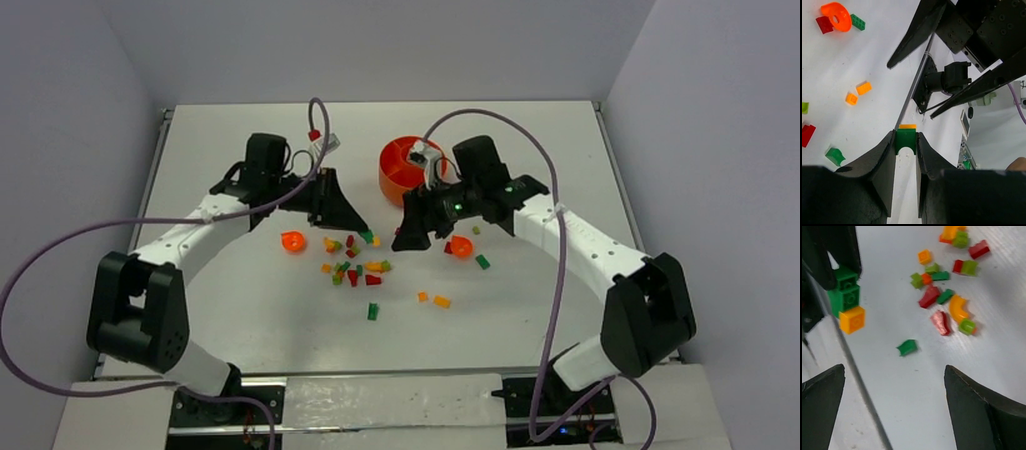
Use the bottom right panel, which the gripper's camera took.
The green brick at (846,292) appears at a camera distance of 5 in.
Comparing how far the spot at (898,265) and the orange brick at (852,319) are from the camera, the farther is the spot at (898,265).
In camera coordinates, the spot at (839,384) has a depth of 5 in.
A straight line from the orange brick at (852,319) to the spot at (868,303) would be 10 in long.
